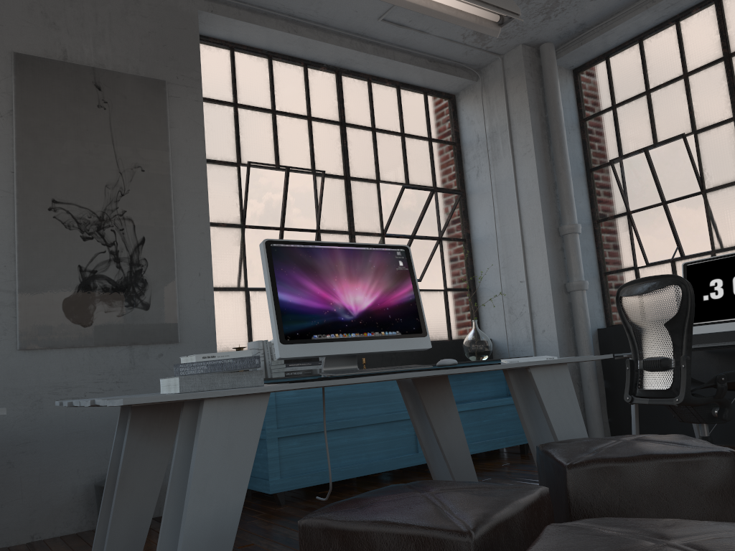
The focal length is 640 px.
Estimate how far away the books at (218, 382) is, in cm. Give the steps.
Endpoints: (160, 386), (263, 377)
True size ≈ 33.2 cm
Apparent size = √((263 − 160)² + (386 − 377)²) = 103 px
Depth = focal length × true size ÷ apparent size = 640 × 33.2 ÷ 103 = 206.3 cm
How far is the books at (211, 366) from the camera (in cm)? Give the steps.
Endpoints: (174, 371), (260, 362)
True size ≈ 27.4 cm
Apparent size = √((260 − 174)² + (371 − 362)²) = 86 px
Depth = focal length × true size ÷ apparent size = 640 × 27.4 ÷ 86 = 203.9 cm
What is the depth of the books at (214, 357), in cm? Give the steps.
Endpoints: (180, 359), (259, 352)
True size ≈ 25.6 cm
Apparent size = √((259 − 180)² + (359 − 352)²) = 79 px
Depth = focal length × true size ÷ apparent size = 640 × 25.6 ÷ 79 = 207.4 cm
